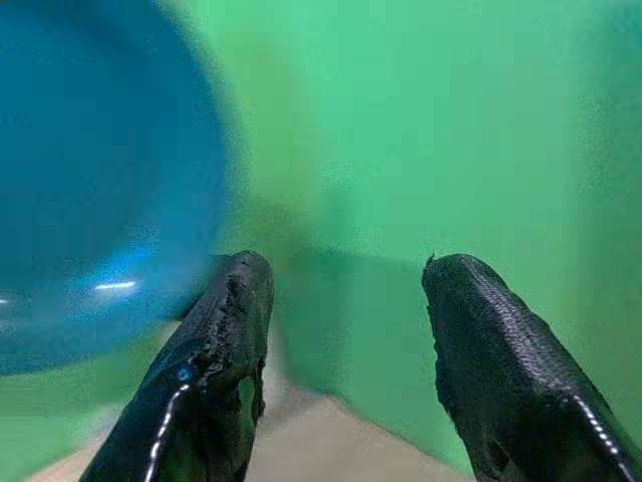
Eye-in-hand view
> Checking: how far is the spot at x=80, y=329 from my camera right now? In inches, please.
10.7
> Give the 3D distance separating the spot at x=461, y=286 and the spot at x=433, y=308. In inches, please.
0.7
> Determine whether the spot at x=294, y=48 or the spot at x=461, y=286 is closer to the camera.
spot at x=461, y=286
